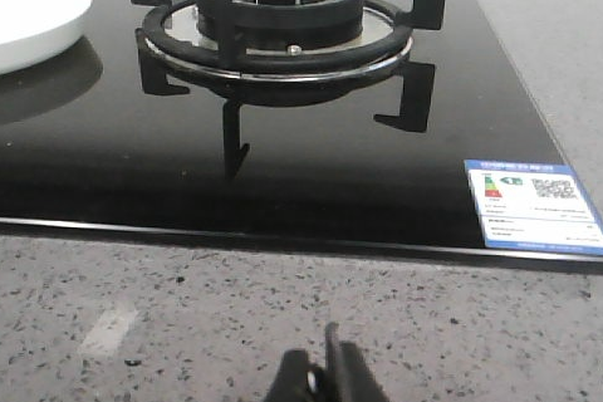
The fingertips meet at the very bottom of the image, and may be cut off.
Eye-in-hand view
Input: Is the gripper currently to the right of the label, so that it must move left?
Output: No.
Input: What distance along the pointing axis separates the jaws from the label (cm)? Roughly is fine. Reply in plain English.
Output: I'd say 14 cm.
